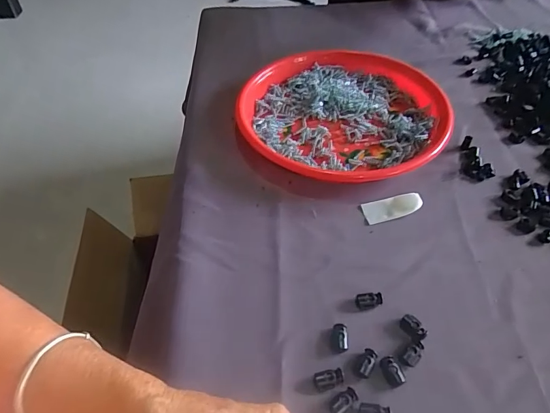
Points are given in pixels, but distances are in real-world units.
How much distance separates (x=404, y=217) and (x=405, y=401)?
0.17 metres

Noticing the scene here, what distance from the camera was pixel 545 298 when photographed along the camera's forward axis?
1.102 ft

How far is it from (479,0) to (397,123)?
0.37 m

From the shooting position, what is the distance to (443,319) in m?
0.32

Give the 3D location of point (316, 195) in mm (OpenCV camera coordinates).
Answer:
(42, -12, 417)

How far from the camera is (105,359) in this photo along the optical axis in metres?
0.23

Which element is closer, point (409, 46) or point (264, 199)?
point (264, 199)

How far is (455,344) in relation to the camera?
1.027 feet

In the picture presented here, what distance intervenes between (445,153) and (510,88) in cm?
15.0

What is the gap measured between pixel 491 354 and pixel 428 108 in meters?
0.28

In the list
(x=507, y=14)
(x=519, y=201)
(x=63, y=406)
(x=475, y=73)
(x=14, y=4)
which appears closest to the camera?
(x=63, y=406)

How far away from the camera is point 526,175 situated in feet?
1.38

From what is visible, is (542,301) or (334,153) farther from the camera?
(334,153)

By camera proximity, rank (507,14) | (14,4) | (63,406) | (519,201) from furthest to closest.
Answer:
(14,4) → (507,14) → (519,201) → (63,406)

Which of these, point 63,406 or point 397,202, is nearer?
point 63,406

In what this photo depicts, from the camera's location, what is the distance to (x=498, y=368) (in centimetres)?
30.1

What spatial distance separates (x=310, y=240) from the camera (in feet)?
1.25

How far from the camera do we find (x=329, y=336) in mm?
320

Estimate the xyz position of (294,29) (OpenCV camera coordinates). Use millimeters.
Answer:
(32, -292, 678)

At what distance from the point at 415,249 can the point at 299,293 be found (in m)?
0.11

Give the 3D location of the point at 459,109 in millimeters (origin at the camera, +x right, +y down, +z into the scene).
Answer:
(227, -119, 506)

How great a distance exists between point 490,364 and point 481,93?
350mm

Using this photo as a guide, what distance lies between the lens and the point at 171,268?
14.68 inches
